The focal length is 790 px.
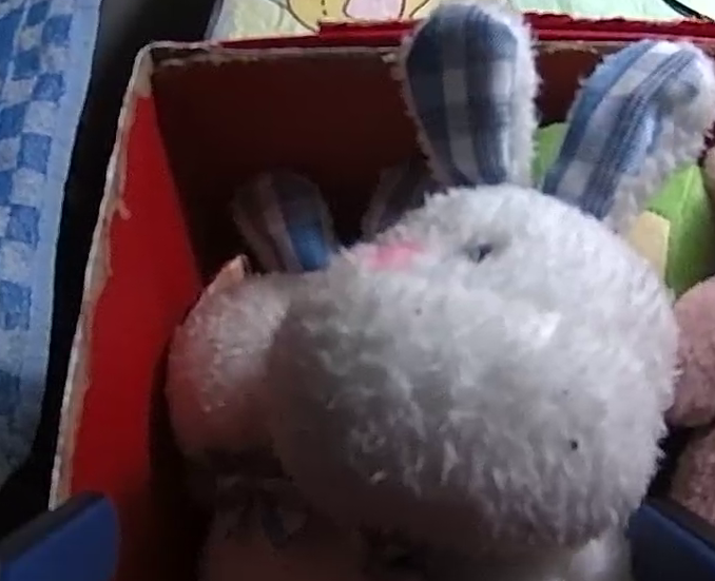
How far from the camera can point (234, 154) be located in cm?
23.3

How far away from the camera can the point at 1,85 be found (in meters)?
0.40

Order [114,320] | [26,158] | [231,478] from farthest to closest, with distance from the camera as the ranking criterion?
[26,158] > [231,478] > [114,320]

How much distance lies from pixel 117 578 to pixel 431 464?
3.74 inches

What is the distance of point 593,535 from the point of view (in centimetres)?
11.9

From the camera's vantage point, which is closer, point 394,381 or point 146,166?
point 394,381

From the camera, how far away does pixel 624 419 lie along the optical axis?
118 millimetres

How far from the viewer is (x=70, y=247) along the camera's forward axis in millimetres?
409

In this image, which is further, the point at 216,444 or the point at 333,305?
the point at 216,444

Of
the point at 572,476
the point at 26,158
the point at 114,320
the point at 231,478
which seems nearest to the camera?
the point at 572,476

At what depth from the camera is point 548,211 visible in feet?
0.44

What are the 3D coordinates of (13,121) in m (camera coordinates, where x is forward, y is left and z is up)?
(0.387, 0.185, 0.091)

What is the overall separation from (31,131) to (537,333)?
0.34 metres

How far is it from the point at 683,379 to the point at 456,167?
0.212 feet

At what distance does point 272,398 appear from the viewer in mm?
134

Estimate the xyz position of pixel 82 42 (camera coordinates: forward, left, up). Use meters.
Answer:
(0.416, 0.158, 0.143)

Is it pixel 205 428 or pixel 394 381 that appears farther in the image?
pixel 205 428

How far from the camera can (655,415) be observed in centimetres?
12.6

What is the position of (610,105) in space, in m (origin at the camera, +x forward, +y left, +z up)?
(0.149, -0.050, 0.037)

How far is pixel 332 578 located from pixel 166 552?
5.1 centimetres

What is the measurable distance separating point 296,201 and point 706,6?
273 mm

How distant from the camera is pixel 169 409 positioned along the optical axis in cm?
20.9

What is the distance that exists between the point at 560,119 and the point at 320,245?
81 millimetres
